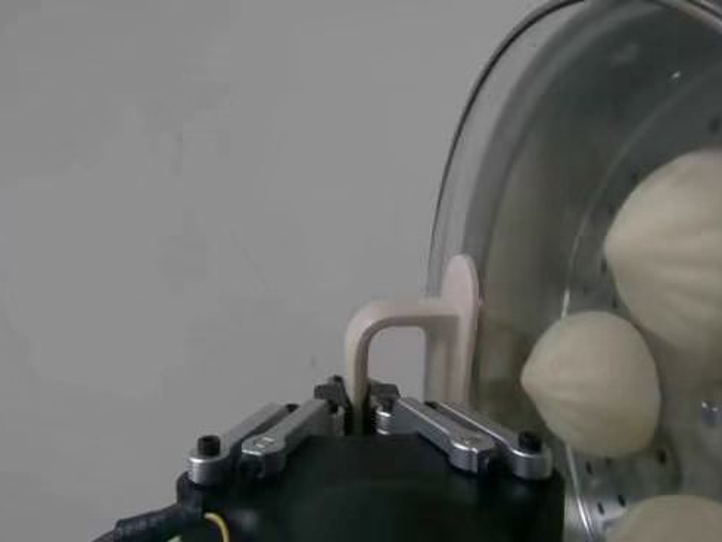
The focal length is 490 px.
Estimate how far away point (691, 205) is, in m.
0.17
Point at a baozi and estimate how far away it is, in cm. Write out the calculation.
Position in the image: (587, 374)
Edge pixels: (543, 420), (649, 353)
Span in pixels = sqrt((649 - 543)^2 + (420 - 353)^2) = 125 px
Real span: about 6.2 cm
Distance from the camera = focal length * real span / span in pixels = 490 * 6.2 / 125 = 24.3 cm
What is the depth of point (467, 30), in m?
0.46
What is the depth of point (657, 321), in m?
0.18
